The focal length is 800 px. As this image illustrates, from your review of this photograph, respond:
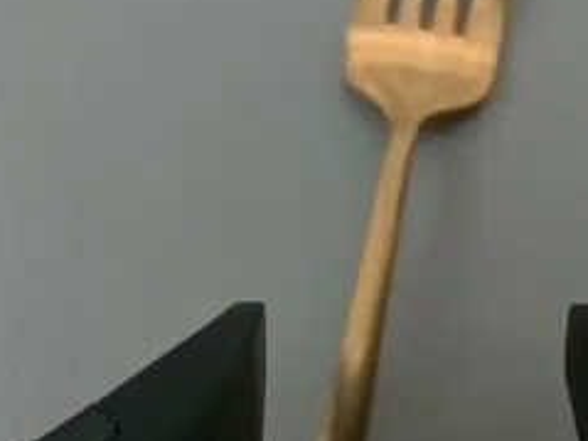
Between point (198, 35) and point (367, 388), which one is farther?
point (198, 35)

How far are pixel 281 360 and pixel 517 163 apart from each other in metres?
0.051

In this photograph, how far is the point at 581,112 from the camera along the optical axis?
134 mm

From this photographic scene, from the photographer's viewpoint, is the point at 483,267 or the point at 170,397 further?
the point at 483,267

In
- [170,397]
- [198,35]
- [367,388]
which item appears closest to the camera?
[170,397]

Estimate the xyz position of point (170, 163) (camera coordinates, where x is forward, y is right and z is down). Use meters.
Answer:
(0.137, -0.021, -0.010)

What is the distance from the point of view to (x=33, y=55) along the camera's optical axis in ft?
0.476

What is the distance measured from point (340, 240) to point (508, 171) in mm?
30

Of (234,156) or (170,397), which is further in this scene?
(234,156)

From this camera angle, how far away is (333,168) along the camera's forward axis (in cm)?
13.4

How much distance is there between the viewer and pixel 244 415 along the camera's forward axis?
0.297 ft

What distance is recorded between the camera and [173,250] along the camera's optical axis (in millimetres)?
132

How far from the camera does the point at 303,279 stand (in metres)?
0.129

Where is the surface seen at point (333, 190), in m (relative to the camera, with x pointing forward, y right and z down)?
(0.133, 0.007, -0.005)

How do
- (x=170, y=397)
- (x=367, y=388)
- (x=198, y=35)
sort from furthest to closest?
1. (x=198, y=35)
2. (x=367, y=388)
3. (x=170, y=397)

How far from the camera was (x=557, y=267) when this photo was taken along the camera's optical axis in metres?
0.126

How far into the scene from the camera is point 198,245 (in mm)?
132

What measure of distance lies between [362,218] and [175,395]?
61 millimetres

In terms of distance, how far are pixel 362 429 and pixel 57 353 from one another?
4.9cm

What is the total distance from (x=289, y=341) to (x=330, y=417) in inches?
0.53

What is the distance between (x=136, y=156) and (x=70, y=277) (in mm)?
23

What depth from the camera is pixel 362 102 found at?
0.138 meters

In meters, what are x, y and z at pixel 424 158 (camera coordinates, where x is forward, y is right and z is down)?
(0.134, 0.022, -0.010)
